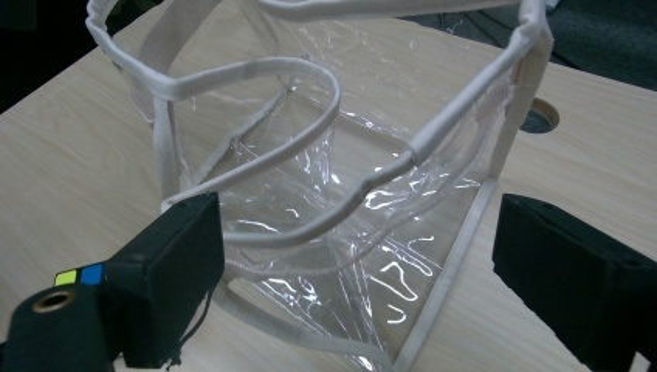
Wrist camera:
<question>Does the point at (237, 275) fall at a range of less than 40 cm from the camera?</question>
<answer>yes</answer>
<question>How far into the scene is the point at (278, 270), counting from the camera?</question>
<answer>28.2 cm</answer>
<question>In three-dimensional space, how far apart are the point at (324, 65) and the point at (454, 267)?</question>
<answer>27.2 cm</answer>
